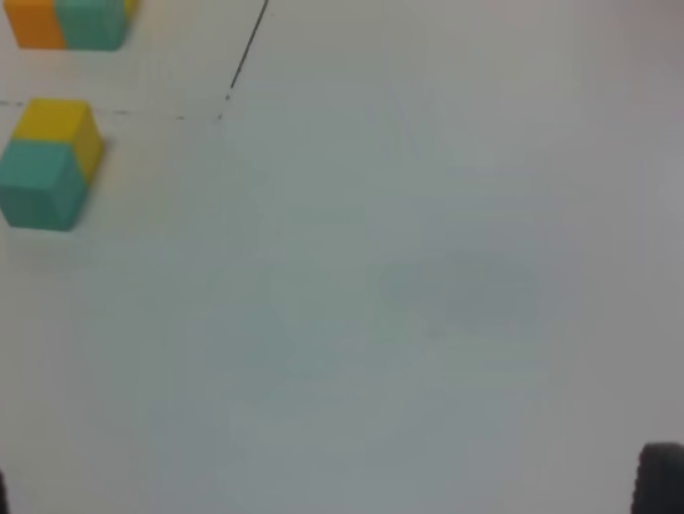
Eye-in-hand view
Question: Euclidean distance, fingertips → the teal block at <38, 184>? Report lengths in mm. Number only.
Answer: 351

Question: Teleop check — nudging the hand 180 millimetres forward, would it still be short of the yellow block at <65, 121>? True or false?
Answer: true

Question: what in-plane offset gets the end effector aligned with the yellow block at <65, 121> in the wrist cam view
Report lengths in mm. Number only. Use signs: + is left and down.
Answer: +135, -1

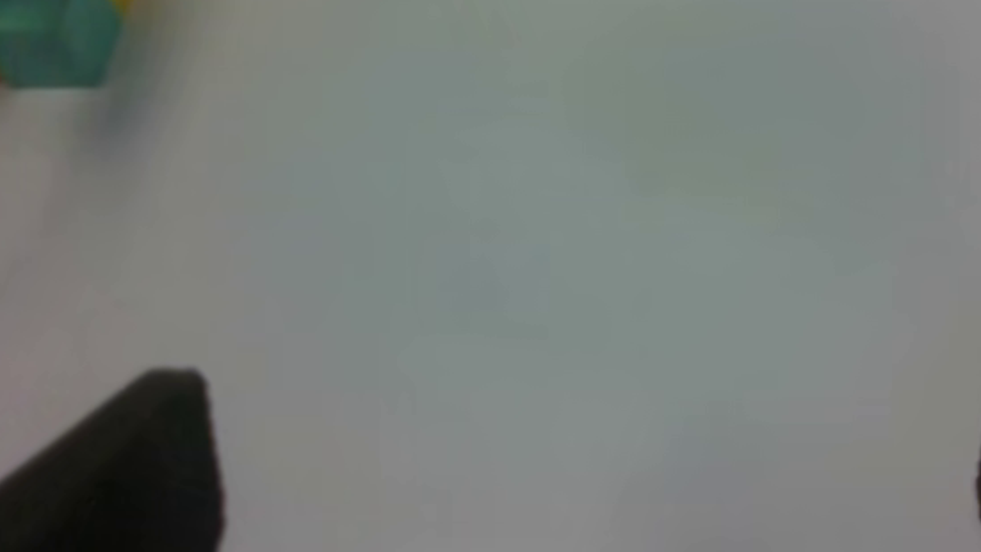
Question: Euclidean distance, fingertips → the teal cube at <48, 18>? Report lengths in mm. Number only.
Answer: 359

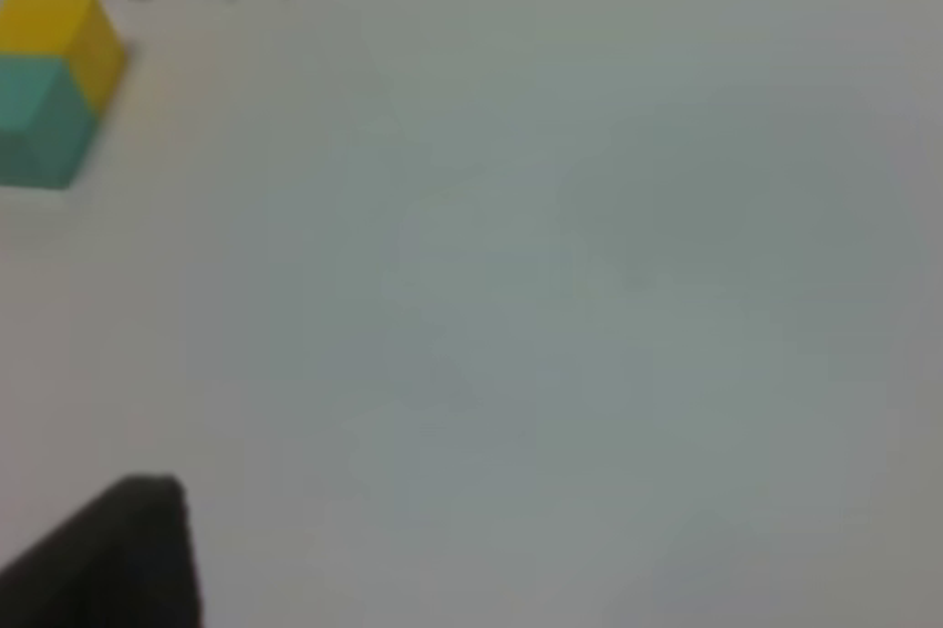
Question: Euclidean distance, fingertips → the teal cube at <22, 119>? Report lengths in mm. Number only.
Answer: 358

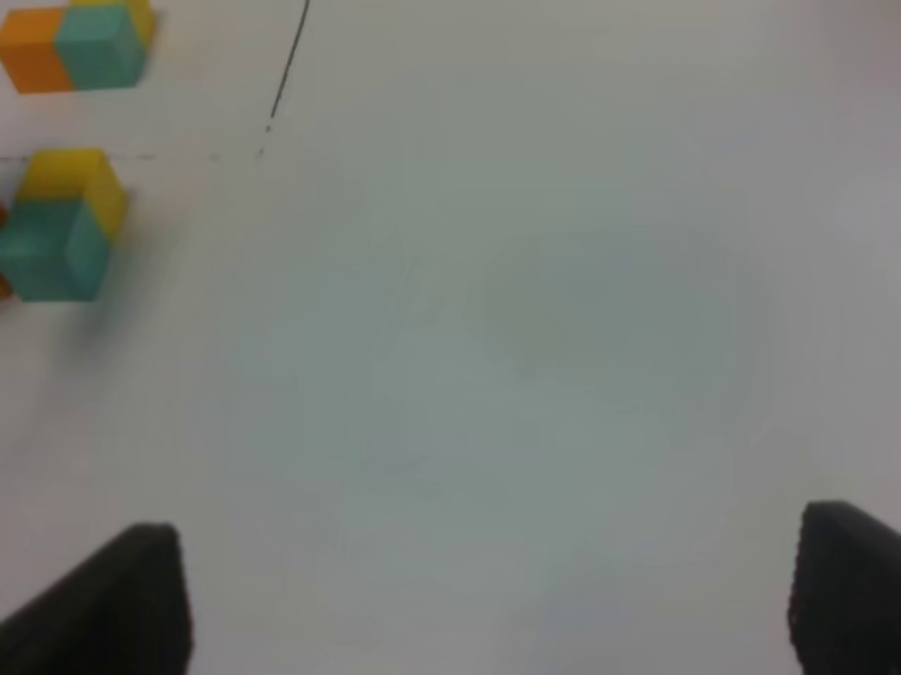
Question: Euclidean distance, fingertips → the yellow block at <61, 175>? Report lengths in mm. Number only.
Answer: 398

